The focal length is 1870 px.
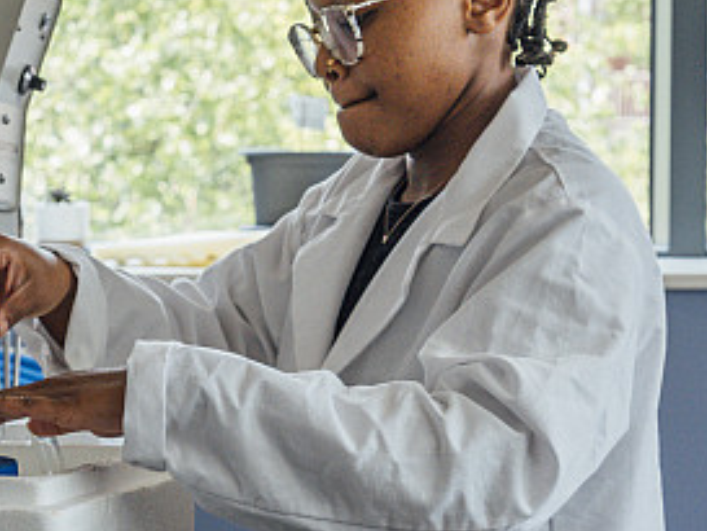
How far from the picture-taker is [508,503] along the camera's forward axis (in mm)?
1353

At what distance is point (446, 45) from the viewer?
1621mm

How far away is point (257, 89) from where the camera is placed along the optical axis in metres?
3.61

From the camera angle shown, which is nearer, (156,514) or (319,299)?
(156,514)

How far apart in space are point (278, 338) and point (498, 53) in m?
0.44

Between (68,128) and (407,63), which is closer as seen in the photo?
(407,63)

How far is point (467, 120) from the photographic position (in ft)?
5.54

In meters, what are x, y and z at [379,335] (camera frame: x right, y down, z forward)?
(0.02, 0.06, 1.65)

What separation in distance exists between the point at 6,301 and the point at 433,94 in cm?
43

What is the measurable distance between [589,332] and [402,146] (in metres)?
0.31

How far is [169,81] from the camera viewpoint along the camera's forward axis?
361cm

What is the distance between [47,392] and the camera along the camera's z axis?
1.34 meters

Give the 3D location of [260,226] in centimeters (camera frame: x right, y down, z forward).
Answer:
(-17, -7, 343)

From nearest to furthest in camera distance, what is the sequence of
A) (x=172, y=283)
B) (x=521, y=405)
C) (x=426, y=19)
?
(x=521, y=405) < (x=426, y=19) < (x=172, y=283)

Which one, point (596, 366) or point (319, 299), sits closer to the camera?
point (596, 366)

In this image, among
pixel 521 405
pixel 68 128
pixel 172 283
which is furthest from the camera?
pixel 68 128

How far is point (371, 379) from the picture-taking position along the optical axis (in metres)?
1.66

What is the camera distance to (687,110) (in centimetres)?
341

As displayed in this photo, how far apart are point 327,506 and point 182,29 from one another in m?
2.37

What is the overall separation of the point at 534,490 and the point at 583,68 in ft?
7.50

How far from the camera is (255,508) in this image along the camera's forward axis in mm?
1352

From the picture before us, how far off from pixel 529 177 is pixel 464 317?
19 cm

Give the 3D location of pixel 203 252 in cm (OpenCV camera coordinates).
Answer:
(-27, -2, 330)
